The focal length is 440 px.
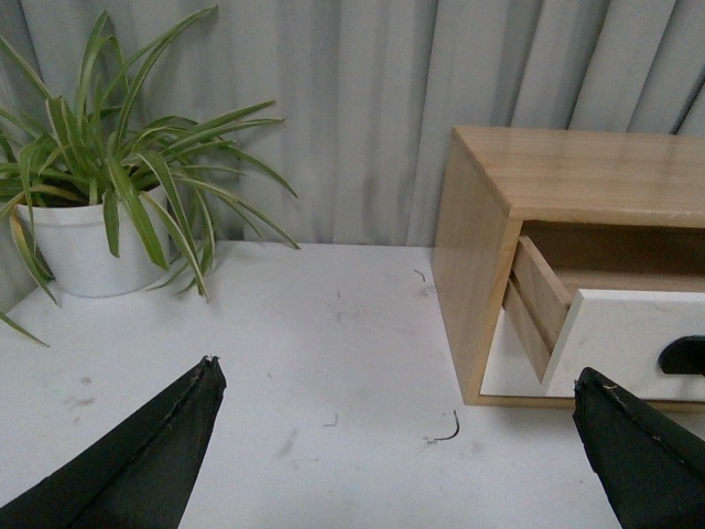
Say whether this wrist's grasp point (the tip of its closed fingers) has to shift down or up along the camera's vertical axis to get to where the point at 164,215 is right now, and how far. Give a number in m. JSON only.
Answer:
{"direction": "up", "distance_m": 0.083}

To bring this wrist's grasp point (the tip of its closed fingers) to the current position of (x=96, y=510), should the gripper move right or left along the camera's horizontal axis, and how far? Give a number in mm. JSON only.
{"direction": "left", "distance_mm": 44}

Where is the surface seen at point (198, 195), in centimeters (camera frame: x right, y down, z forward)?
(-19.4, -9.5, 55.3)

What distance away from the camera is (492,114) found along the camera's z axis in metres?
0.580

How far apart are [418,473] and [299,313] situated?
9.79 inches

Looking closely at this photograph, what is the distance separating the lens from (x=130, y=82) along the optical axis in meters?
0.564

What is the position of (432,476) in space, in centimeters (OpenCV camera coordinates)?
(6.6, 17.0, 36.2)

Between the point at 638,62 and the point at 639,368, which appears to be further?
the point at 638,62

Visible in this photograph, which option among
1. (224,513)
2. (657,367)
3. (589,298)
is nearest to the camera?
(589,298)

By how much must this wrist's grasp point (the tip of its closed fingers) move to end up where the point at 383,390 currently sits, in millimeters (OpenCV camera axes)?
(23, 99, 341)

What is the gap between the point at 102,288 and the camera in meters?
0.542

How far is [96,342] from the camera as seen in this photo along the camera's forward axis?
0.484m

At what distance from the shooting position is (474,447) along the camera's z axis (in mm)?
388

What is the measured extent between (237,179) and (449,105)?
0.313 m

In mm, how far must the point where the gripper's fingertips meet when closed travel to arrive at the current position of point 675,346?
235

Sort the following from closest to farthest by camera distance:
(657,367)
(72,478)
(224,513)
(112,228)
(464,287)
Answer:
1. (72,478)
2. (657,367)
3. (224,513)
4. (112,228)
5. (464,287)

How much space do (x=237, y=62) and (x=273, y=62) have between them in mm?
46

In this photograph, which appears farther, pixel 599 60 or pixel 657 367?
pixel 599 60

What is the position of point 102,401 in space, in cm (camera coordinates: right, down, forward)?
(-23.7, 12.4, 41.4)

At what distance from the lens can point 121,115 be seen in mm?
548

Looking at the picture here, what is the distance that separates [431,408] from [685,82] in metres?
0.504

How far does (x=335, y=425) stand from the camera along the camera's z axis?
0.402 metres

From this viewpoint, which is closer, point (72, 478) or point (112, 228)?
point (72, 478)

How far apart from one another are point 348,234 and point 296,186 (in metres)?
0.112

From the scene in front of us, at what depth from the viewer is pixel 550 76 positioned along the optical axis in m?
0.547

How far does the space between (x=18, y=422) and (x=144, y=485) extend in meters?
0.426

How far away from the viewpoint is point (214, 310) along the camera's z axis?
54.5 cm
